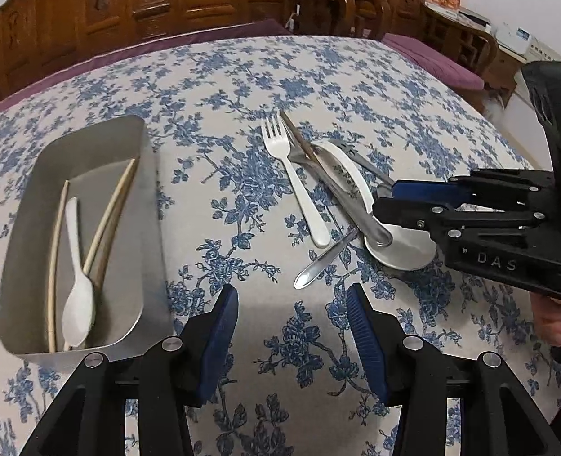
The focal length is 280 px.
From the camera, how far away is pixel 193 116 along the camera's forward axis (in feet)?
1.007

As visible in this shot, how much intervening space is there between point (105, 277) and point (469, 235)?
23.9 centimetres

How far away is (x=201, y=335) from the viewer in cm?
8.4

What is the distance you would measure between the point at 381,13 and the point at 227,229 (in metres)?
0.805

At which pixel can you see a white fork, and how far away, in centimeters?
(294, 172), 24.5 centimeters

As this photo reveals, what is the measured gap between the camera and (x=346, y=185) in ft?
0.830

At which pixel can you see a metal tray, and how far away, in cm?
(145, 230), 16.8 cm

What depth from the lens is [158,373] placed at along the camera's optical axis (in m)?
0.064

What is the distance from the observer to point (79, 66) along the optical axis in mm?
728

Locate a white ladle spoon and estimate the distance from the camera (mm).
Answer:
(402, 248), 195 mm

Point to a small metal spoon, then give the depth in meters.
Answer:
(321,262), 0.203 meters

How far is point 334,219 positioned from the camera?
0.748 feet

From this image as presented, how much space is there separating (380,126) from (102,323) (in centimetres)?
36.1

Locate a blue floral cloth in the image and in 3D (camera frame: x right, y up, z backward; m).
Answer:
(339, 96), at (0.083, 0.189, -0.358)

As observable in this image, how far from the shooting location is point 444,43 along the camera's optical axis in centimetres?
99.1

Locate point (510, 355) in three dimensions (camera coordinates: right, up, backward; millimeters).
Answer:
(193, -111, -155)

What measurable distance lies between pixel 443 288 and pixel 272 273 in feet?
0.458

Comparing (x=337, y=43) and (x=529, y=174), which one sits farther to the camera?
(x=337, y=43)

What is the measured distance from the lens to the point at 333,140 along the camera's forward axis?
0.288 m

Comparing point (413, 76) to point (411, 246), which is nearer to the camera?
point (411, 246)

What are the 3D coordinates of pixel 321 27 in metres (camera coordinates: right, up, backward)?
(0.126, 0.646, -0.716)
